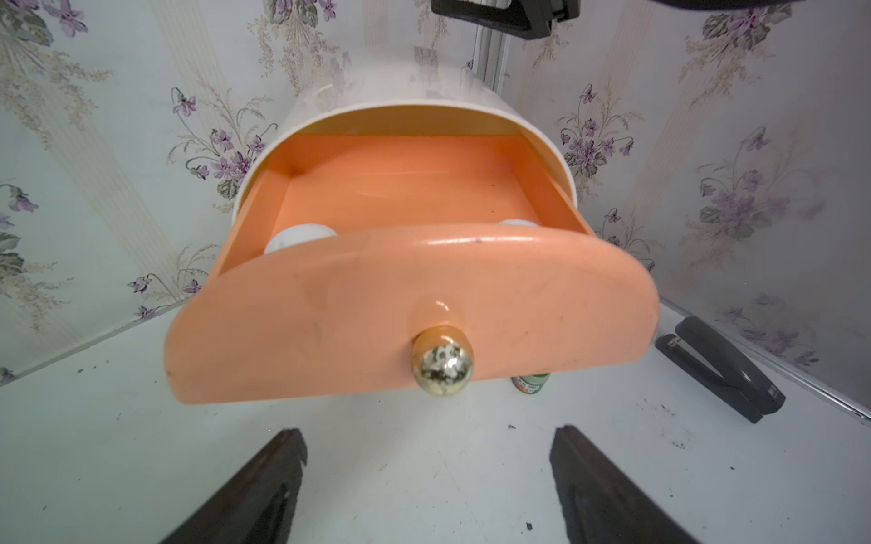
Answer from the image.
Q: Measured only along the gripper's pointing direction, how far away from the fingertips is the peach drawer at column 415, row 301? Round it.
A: Around 2 cm
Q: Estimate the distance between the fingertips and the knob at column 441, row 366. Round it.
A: Around 2 cm
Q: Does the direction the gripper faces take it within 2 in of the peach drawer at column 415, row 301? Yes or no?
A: Yes
